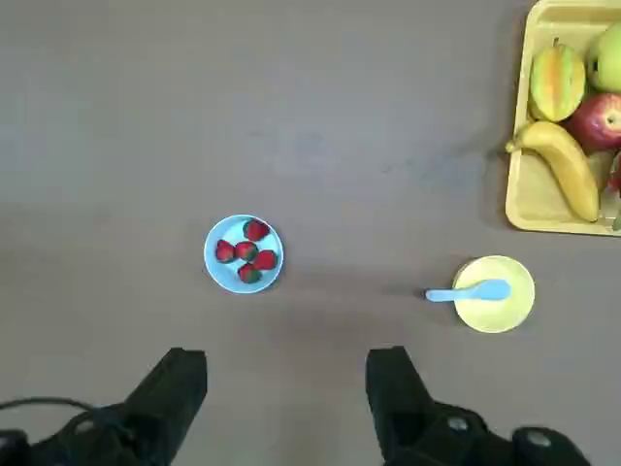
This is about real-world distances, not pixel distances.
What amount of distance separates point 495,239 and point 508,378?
0.236m

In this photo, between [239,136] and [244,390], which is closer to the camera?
[239,136]

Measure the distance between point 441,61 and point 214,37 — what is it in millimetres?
348

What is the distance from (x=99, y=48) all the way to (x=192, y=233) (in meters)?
0.321

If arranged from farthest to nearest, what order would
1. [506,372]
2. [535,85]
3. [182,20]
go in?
[506,372], [182,20], [535,85]

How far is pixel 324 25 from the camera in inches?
22.30

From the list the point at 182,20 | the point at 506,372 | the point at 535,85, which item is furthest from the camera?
the point at 506,372

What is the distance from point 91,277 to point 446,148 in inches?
24.17

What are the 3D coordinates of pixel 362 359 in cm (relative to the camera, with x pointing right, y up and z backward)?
(8.1, -20.4, -62.3)

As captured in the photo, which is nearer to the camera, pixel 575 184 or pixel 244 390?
pixel 575 184

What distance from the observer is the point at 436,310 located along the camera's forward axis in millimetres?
611

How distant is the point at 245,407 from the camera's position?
25.19 inches

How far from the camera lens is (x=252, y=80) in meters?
0.578

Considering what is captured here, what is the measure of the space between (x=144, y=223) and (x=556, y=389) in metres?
0.735

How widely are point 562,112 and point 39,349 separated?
90.7cm

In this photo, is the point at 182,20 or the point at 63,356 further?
the point at 63,356

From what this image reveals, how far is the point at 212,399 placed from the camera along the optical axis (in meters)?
0.640

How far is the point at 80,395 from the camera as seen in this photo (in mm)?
649

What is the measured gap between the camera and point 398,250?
23.68 inches

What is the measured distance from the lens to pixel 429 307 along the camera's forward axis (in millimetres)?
611

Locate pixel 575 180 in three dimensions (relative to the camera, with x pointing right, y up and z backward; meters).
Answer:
(0.383, 0.083, -0.543)

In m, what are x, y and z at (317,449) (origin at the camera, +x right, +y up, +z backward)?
(0.007, -0.368, -0.645)

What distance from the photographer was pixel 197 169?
1.954ft
